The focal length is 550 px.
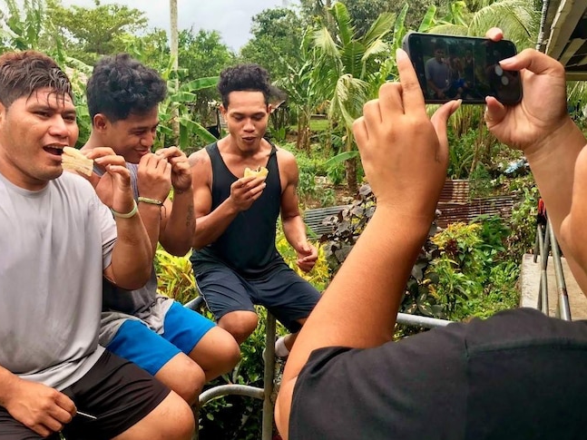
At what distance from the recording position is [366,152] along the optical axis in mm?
970

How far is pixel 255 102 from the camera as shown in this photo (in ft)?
11.0

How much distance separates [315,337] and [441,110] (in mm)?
487

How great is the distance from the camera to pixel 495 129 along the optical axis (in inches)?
53.3

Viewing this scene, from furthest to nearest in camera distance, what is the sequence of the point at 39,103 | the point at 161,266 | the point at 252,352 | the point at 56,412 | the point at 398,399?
1. the point at 161,266
2. the point at 252,352
3. the point at 39,103
4. the point at 56,412
5. the point at 398,399

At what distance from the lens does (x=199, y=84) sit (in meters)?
8.84

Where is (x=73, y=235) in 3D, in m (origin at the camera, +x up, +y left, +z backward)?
(-0.06, 0.80, -2.04)

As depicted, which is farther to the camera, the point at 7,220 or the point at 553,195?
the point at 7,220

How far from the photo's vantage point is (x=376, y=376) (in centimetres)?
74

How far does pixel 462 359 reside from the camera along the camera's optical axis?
27.3 inches

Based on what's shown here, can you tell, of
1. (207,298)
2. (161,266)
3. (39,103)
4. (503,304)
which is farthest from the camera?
(503,304)

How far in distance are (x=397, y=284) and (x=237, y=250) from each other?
223 cm

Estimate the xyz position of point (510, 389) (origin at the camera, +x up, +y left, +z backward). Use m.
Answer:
(-0.21, -0.27, -0.67)

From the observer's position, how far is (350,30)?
37.3 ft

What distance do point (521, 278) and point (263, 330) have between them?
3030 mm

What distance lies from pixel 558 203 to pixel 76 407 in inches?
63.4

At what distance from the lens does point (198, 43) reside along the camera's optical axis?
24.5 meters

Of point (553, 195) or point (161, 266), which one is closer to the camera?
point (553, 195)

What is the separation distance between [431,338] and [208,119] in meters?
21.0

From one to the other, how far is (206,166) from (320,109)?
16.6 metres

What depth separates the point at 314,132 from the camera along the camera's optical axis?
1966cm

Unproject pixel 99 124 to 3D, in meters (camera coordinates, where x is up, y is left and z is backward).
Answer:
(0.45, 0.92, -2.63)
